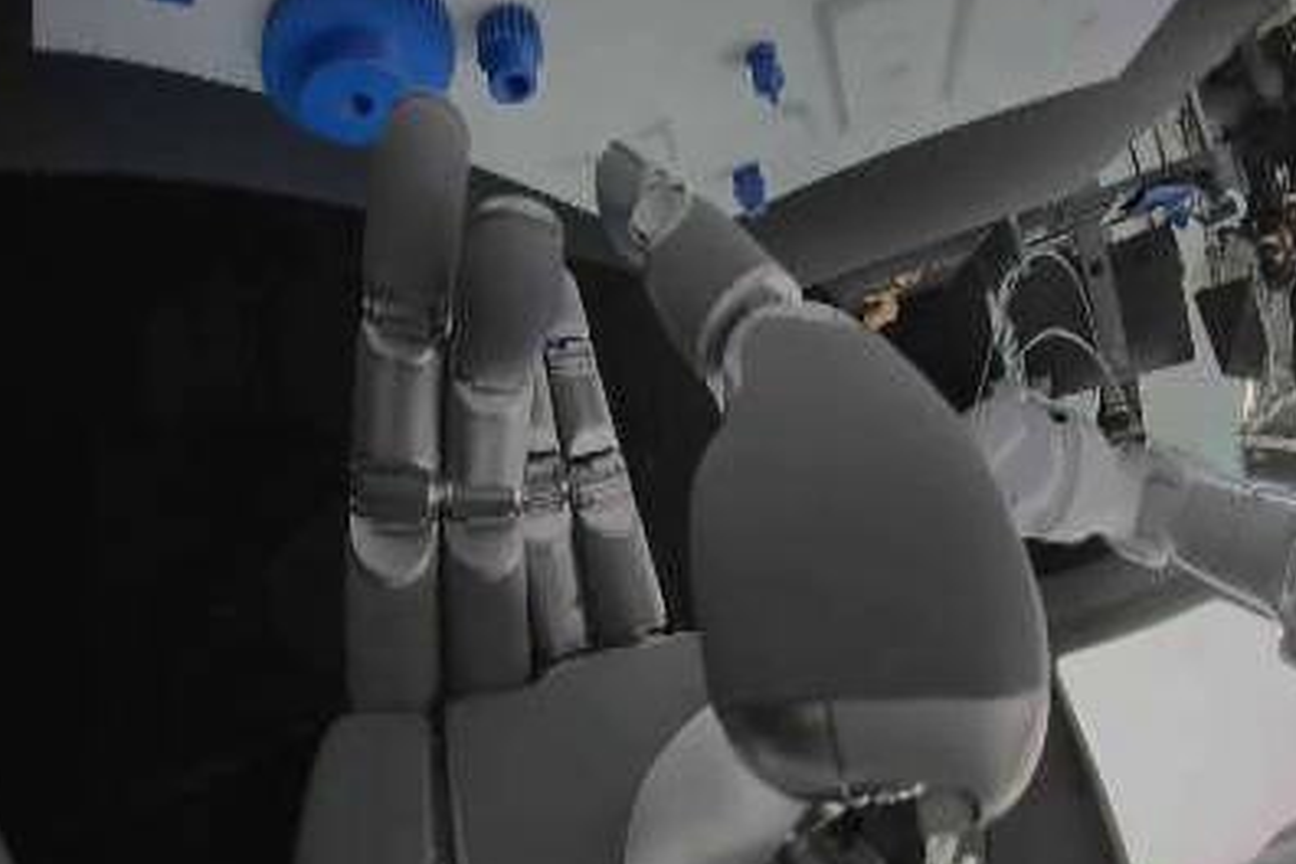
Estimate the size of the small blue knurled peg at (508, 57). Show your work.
True size ~ 2.7 cm
Edge pixels: (508, 4), (508, 103)
Apparent size = 103 - 4 = 99 px
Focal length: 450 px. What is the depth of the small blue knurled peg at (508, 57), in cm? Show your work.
Distance from the camera = focal length * true size / apparent size = 450 * 2.7 / 99 = 12.3 cm
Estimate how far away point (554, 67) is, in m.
0.151
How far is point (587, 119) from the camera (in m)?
0.188
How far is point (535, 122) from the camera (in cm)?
17.8
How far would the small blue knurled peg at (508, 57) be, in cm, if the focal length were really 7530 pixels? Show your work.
Distance from the camera = focal length * true size / apparent size = 7530 * 2.7 / 99 = 205.4 cm
